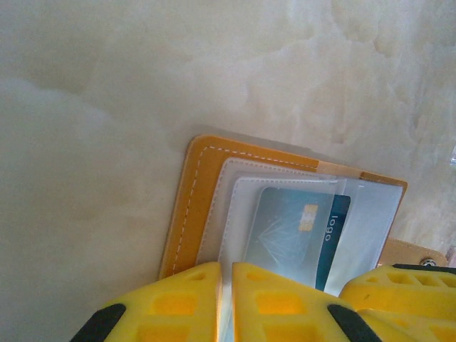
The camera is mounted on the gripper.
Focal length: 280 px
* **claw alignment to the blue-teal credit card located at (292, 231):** right 1 inch; up 0 inches
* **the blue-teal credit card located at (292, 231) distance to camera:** 4 inches
